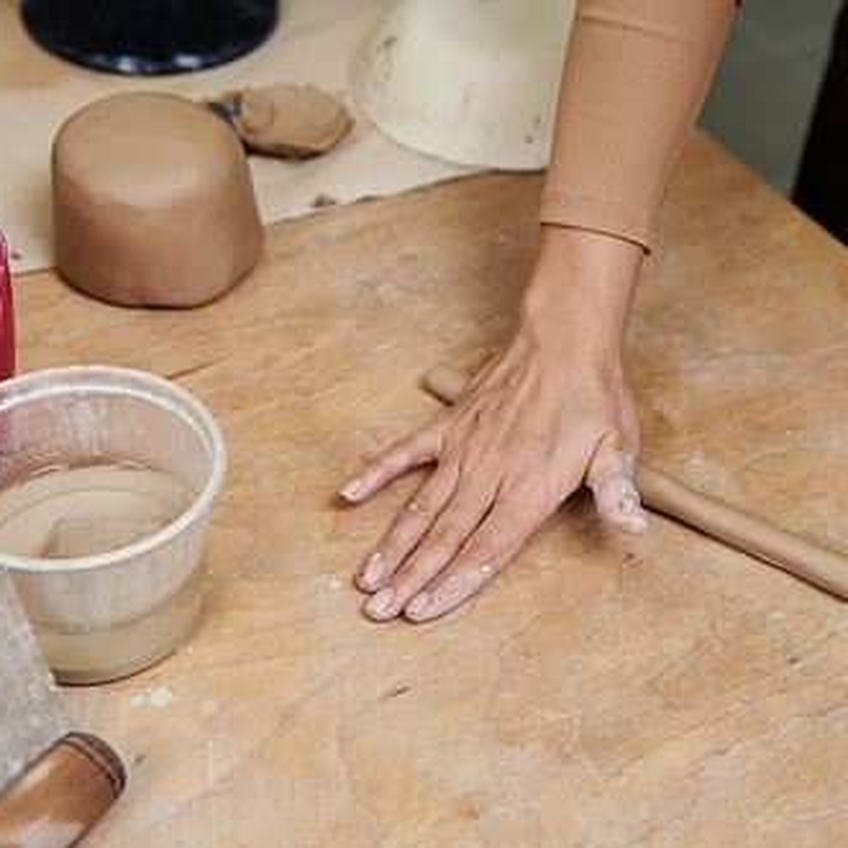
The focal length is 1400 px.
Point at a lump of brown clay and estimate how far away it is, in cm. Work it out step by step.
Pixel: (152, 203)
Opposite edges: (83, 108), (221, 295)
Span in pixels = sqrt((221 - 83)^2 + (295 - 108)^2) = 232 px
Actual span ≈ 12.5 cm
Distance from the camera = focal length * actual span / span in pixels = 1400 * 12.5 / 232 = 75.4 cm
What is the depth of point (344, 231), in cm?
84.6
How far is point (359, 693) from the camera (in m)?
0.622
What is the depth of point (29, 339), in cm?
75.1
